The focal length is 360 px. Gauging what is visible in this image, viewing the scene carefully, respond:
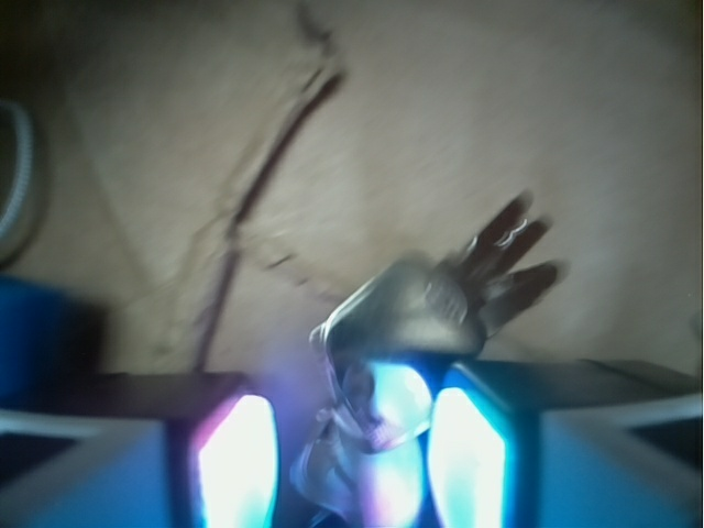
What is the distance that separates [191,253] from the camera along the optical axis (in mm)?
69

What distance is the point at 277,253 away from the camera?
0.232 feet

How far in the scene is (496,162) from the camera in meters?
0.07

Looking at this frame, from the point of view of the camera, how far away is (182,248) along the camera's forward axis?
70 mm

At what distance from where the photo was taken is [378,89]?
2.83 inches

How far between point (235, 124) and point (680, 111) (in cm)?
9.3

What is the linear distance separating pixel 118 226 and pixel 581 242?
0.303ft

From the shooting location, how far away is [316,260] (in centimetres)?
7.1

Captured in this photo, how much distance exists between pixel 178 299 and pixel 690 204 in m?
0.11

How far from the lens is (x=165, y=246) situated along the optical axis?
70mm

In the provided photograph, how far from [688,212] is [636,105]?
0.082 ft

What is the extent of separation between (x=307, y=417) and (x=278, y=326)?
18mm

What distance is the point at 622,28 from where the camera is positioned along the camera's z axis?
6.7cm

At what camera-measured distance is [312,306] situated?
0.230ft

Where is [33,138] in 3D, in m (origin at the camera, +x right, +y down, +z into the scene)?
(-0.064, -0.028, 0.072)

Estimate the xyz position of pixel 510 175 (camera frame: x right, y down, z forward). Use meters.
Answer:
(0.035, -0.019, 0.071)

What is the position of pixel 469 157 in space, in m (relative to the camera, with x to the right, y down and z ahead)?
(0.027, -0.022, 0.071)

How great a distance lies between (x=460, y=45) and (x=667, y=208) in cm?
5.4
